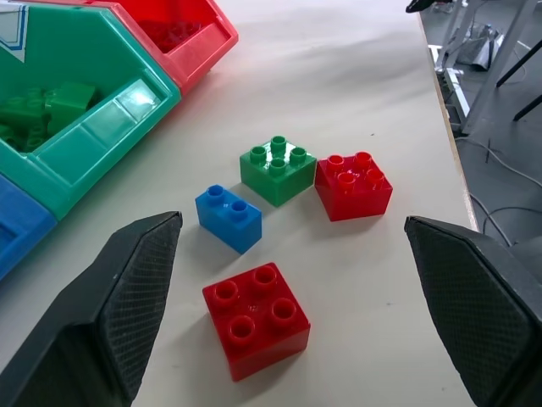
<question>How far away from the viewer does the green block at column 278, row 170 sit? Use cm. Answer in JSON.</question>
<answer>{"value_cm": 18.6}</answer>
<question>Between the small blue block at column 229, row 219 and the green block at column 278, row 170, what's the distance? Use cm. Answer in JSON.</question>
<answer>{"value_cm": 4.2}</answer>
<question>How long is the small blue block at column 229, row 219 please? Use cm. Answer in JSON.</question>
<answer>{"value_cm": 3.8}</answer>
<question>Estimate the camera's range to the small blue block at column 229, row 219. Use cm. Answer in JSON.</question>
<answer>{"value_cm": 16.4}</answer>
